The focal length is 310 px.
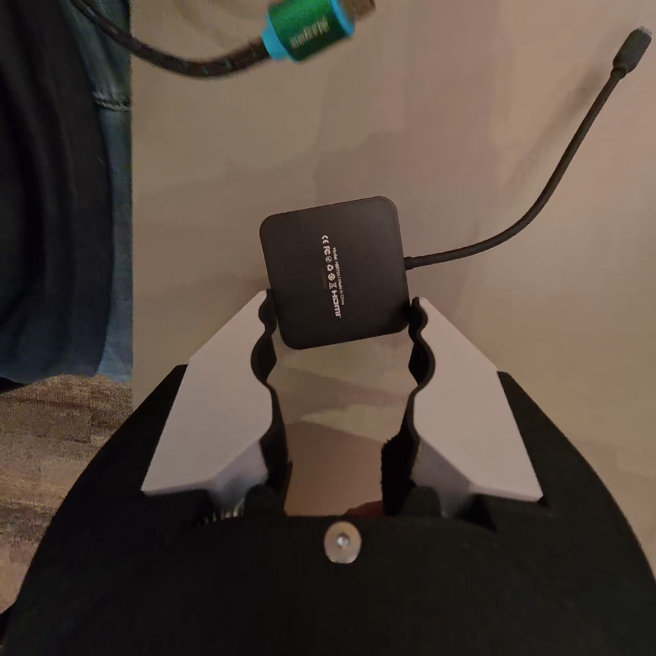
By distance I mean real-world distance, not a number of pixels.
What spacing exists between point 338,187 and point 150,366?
191 millimetres

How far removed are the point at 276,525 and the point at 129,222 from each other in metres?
0.301

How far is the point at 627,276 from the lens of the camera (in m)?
0.179

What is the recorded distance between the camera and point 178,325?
0.776 feet

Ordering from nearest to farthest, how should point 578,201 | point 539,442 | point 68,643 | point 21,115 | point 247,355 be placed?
point 68,643 < point 539,442 < point 247,355 < point 578,201 < point 21,115

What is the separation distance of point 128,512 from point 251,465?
2.2 cm

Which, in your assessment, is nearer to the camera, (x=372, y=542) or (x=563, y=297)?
(x=372, y=542)

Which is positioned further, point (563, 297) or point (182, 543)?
point (563, 297)

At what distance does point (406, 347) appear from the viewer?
0.207 m

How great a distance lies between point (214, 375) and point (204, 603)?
0.175 feet

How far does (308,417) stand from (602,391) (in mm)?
190

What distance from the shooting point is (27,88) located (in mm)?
228

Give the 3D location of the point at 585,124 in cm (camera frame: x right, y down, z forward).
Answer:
(14.2, -11.2, 16.5)

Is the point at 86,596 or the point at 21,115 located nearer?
the point at 86,596

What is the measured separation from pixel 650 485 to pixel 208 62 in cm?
33.2

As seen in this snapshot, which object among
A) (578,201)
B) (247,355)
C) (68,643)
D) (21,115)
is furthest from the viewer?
(21,115)

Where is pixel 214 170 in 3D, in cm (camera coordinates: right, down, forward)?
(-7.8, -10.9, 22.1)

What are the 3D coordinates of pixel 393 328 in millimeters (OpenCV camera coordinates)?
(30, 0, 142)

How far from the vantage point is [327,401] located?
0.723ft

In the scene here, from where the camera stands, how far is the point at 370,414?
215 millimetres

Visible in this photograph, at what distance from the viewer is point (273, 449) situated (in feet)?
0.240

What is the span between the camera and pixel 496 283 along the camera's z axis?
0.635 feet

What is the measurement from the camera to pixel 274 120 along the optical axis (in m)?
0.210
